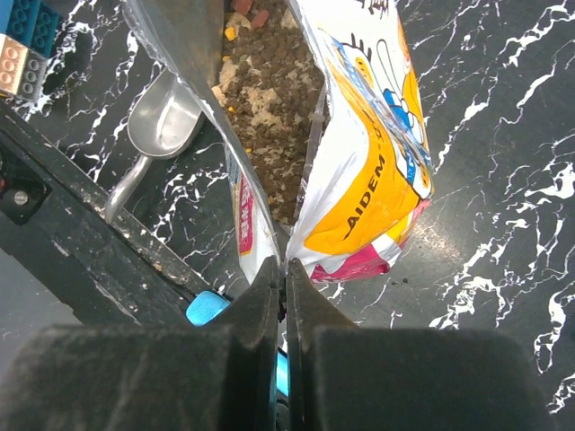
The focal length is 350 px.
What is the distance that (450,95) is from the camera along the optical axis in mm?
402

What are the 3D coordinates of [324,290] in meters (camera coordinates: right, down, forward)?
(0.044, 0.085, 0.419)

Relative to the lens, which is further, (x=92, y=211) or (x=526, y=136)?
(x=92, y=211)

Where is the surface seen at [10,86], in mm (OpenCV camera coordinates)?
(-358, -171, 449)

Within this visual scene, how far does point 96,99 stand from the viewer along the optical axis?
0.470 metres

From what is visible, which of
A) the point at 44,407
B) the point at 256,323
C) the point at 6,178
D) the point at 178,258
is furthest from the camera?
the point at 6,178

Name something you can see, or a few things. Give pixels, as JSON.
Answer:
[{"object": "pet food", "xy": [269, 99]}]

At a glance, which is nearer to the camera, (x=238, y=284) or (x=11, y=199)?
(x=238, y=284)

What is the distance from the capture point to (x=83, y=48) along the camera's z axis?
18.71 inches

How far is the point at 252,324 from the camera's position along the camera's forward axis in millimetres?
79

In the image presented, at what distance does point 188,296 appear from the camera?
0.449 metres

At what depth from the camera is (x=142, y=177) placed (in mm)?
426

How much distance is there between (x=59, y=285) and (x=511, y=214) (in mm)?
572

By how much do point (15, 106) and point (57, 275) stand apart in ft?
0.805

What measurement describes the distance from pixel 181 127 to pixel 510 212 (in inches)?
15.86

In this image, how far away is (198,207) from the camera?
0.445 metres

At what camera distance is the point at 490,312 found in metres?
0.390

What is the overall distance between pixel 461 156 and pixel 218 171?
0.944 ft
